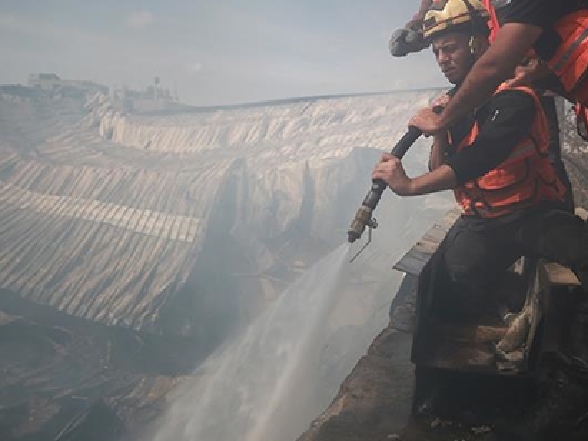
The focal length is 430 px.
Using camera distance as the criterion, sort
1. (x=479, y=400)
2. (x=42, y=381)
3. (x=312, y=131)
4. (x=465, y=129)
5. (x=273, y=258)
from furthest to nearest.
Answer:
(x=312, y=131) > (x=273, y=258) > (x=42, y=381) > (x=465, y=129) > (x=479, y=400)

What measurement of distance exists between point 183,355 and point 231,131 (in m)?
16.7

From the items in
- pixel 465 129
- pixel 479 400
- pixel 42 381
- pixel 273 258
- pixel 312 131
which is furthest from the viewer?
pixel 312 131

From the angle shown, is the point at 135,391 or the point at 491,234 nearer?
the point at 491,234

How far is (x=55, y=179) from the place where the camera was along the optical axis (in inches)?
673

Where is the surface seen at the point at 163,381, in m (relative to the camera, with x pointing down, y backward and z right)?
(4.84, -14.80, -3.72)

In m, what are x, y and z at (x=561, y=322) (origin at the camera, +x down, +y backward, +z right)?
(0.51, -1.98, 1.35)

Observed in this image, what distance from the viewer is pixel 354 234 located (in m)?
2.93

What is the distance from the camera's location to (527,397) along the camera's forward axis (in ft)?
7.45

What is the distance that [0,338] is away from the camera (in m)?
13.7

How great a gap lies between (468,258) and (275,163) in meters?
20.4

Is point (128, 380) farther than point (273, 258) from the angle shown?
No

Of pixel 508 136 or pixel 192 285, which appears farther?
pixel 192 285

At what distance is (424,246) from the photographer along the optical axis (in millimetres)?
4731

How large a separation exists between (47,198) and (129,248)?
12.5 feet

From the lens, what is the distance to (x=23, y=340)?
1413cm

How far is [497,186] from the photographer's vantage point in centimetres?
267

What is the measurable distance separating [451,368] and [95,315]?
13.8 meters

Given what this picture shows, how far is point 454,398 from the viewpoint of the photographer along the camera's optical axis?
2.43 meters

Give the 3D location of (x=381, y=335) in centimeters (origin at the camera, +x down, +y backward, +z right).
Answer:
(90, -345, 74)

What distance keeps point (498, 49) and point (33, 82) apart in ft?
170

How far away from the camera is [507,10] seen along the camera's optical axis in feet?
6.20

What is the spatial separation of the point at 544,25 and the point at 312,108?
25642 millimetres
